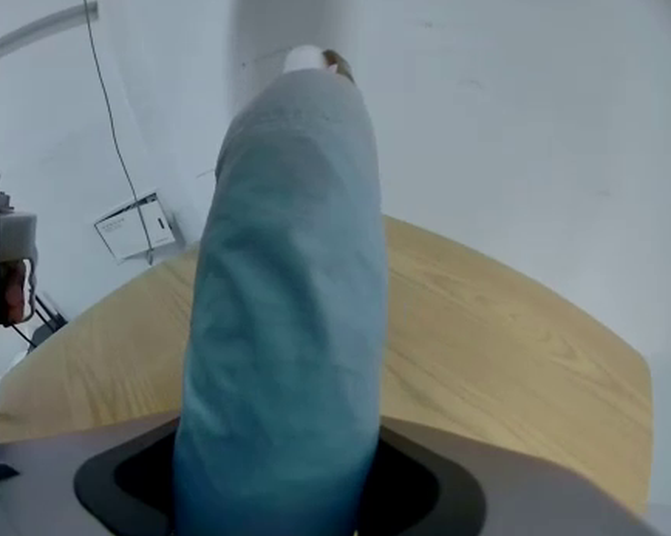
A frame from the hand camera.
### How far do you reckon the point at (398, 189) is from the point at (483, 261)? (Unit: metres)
About 0.16 m.

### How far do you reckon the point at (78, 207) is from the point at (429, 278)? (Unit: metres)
About 1.13 m.

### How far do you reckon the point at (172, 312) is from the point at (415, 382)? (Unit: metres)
About 0.26 m.

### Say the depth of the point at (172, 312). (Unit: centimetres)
About 22 cm.

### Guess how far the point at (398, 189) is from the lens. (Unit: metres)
About 0.35 m.

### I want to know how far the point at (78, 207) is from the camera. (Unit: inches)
About 22 in.

